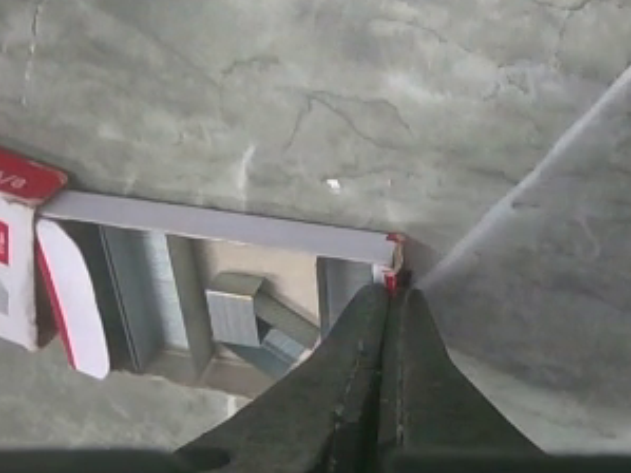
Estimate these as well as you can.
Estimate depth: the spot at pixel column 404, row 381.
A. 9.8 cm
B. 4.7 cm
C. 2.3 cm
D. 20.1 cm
A.
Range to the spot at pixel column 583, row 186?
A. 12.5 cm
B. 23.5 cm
A.
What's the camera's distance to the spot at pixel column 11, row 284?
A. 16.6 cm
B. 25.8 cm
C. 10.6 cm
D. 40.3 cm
A.
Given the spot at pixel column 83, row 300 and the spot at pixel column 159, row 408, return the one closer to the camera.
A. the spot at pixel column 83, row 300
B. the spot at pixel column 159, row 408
A.
